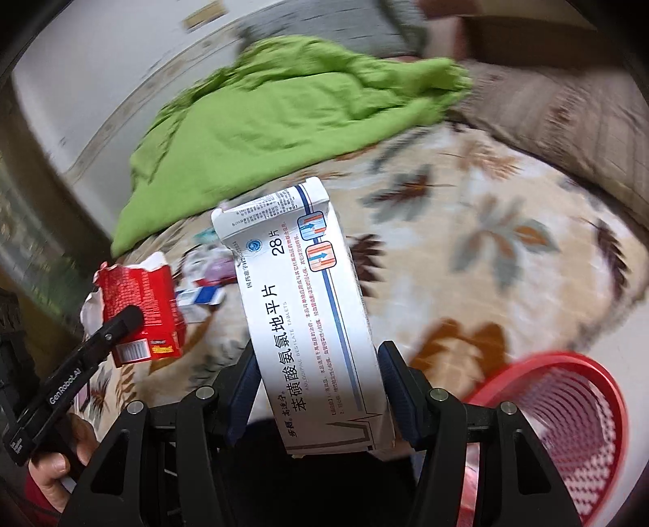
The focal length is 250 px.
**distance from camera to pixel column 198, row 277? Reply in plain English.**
The depth is 37.2 cm.

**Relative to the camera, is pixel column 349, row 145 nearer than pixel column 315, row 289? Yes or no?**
no

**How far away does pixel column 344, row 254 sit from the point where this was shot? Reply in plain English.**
Pixel column 344, row 254 sits about 10.3 cm away.

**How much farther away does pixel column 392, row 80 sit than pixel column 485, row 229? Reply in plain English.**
20.6 cm behind.

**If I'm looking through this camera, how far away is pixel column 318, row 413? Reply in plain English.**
Estimated at 9.5 cm.

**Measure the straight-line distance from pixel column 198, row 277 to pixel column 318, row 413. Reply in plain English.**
I get 34.5 cm.

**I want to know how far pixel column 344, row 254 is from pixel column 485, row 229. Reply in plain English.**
approx 24.4 cm

